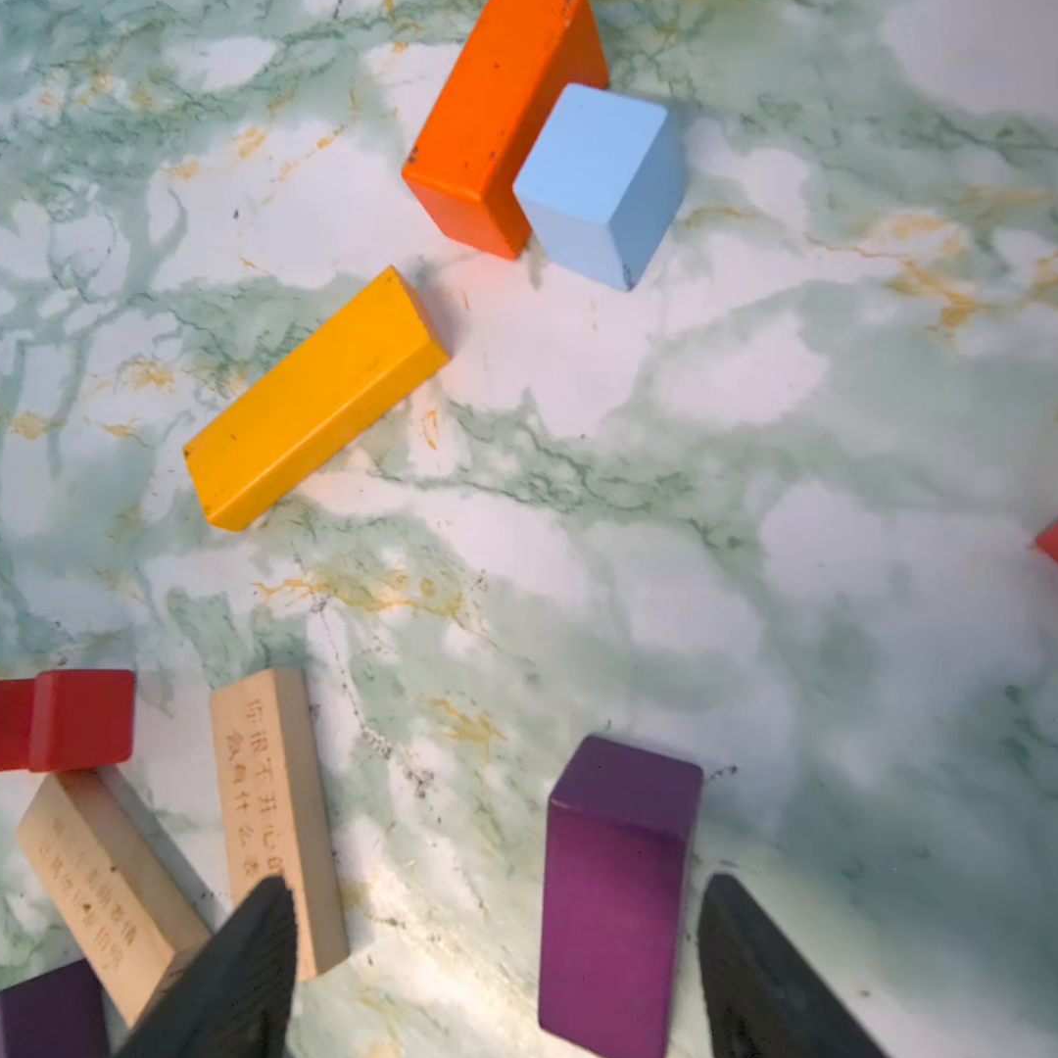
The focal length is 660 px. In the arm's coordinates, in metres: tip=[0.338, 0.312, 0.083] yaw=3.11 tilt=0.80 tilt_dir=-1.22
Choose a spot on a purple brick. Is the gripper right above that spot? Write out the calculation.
Purple brick: pixel (621, 814)
Where the gripper would land: (571, 851)
Gap right in the image ≈ 0.012 m
Gap up in the image ≈ 0.007 m
Image right, in the arm's axes = (cos(yaw), sin(yaw)) = (cos(3.11), sin(3.11)) = (-1.000, 0.032)
Image up, in the arm's axes = (-sin(yaw), cos(yaw)) = (-0.032, -1.000)
Move = gap right · image right + gap up · image up = 0.012 · (-1.000, 0.032) + 0.007 · (-0.032, -1.000) = (-0.012, -0.007) m
Target = tip + move = (0.338, 0.312) + (-0.012, -0.007) = (0.326, 0.305) m
Distance to move = √((-0.012)² + (-0.007)²) = 0.014 m
Lined up (within 0.02 m)? 0.014 < 0.02, so yes
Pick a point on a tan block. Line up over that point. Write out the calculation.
Tan block: pixel (268, 778)
Where the gripper would land: (571, 851)
Gap right in the image ≈ -0.084 m
Gap up in the image ≈ 0.011 m
Image right, in the arm's axes = (cos(yaw), sin(yaw)) = (cos(3.11), sin(3.11)) = (-1.000, 0.032)
Image up, in the arm's axes = (-sin(yaw), cos(yaw)) = (-0.032, -1.000)
Move = gap right · image right + gap up · image up = -0.084 · (-1.000, 0.032) + 0.011 · (-0.032, -1.000) = (0.084, -0.014) m
Target = tip + move = (0.338, 0.312) + (0.084, -0.014) = (0.422, 0.298) m
Distance to move = √(0.084² + (-0.014)²) = 0.085 m
Lined up before moving (within 0.02 m)? 0.085 ≥ 0.02, so no
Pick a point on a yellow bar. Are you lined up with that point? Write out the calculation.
Yellow bar: pixel (373, 353)
Where the gripper would land: (571, 851)
Gap right in the image ≈ -0.054 m
Gap up in the image ≈ 0.122 m
Image right, in the arm's axes = (cos(yaw), sin(yaw)) = (cos(3.11), sin(3.11)) = (-1.000, 0.032)
Image up, in the arm's axes = (-sin(yaw), cos(yaw)) = (-0.032, -1.000)
Move = gap right · image right + gap up · image up = -0.054 · (-1.000, 0.032) + 0.122 · (-0.032, -1.000) = (0.050, -0.124) m
Target = tip + move = (0.338, 0.312) + (0.050, -0.124) = (0.388, 0.188) m
Distance to move = √(0.050² + (-0.124)²) = 0.134 m
Lined up (within 0.02 m)? 0.134 ≥ 0.02, so no
